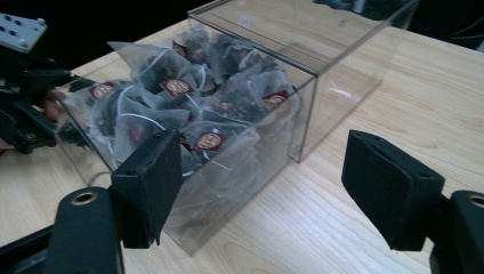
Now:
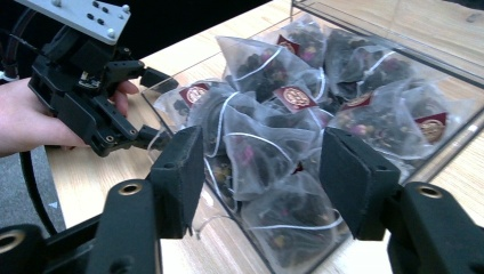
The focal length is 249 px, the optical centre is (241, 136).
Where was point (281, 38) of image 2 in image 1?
[174, 43]
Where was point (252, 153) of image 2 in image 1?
[142, 131]
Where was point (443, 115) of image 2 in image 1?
[284, 92]
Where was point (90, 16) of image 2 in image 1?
[2, 28]
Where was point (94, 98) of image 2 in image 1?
[14, 103]
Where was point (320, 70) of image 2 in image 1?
[202, 65]
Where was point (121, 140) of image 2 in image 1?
[45, 139]
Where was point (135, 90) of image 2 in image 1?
[63, 97]
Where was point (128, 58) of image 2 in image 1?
[53, 68]
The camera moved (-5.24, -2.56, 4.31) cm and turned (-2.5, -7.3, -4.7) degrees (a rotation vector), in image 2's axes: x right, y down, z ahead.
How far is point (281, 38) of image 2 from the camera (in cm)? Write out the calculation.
In image 1: (174, 43)
Lens distortion: small
With the camera's turn undone = (174, 43) rotated by (2.5, 7.3, 4.7) degrees = (214, 29)
Parallax in x = 214 - 281 = -67 px
Pixels from centre = 214 - 241 = -27 px
Depth = (focal length × move right - pixels from centre × move ahead) / parallax = (249 × (-5.24) - (-27) × 4.31) / (-67) = (-1304.76 - (-116.37)) / (-67) = -1188.39 / (-67) = 17.7 cm
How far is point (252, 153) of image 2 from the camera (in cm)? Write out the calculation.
In image 1: (142, 131)
Lens distortion: small
With the camera's turn undone = (142, 131) rotated by (2.5, 7.3, 4.7) degrees = (178, 114)
Parallax in x = 178 - 252 = -74 px
Pixels from centre = 178 - 241 = -63 px
Depth = (focal length × move right - pixels from centre × move ahead) / parallax = (249 × (-5.24) - (-63) × 4.31) / (-74) = (-1304.76 - (-271.53)) / (-74) = -1033.23 / (-74) = 14.0 cm
